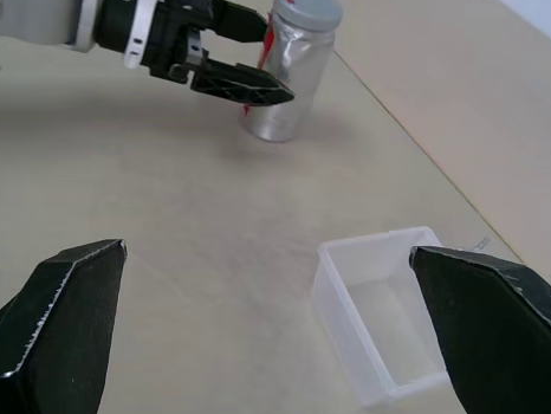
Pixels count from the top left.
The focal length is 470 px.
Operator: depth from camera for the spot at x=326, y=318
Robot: It's about 28.6 centimeters away.
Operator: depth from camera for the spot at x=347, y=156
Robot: It's about 40.7 centimeters away.
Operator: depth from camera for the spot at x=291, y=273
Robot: It's about 31.1 centimeters away.
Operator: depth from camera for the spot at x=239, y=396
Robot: It's about 24.5 centimeters away.
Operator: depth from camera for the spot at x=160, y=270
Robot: It's about 28.2 centimeters away.
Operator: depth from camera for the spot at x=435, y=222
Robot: It's about 38.1 centimeters away.
